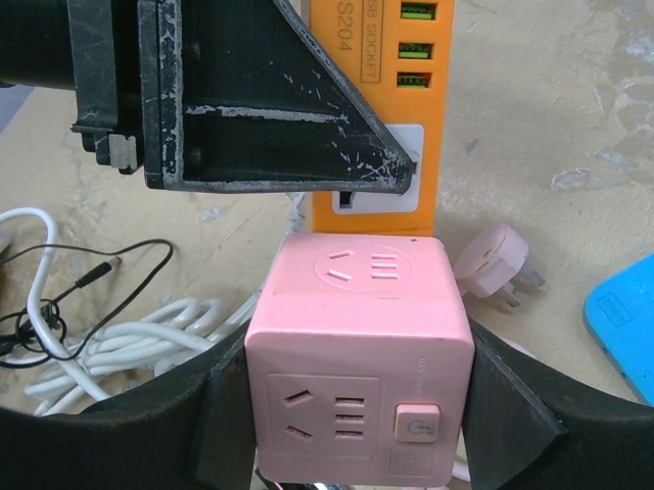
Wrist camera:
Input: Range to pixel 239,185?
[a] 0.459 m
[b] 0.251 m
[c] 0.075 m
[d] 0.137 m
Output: [d] 0.137 m
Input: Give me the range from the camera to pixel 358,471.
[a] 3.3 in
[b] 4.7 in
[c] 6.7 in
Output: [b] 4.7 in
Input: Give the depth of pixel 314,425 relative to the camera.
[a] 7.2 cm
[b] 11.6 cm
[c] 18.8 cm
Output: [b] 11.6 cm
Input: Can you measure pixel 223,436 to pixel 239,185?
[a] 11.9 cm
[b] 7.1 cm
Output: [b] 7.1 cm
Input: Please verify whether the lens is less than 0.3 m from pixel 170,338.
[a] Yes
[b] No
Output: [a] Yes
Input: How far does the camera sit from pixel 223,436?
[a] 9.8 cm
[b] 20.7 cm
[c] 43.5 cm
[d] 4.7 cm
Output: [a] 9.8 cm
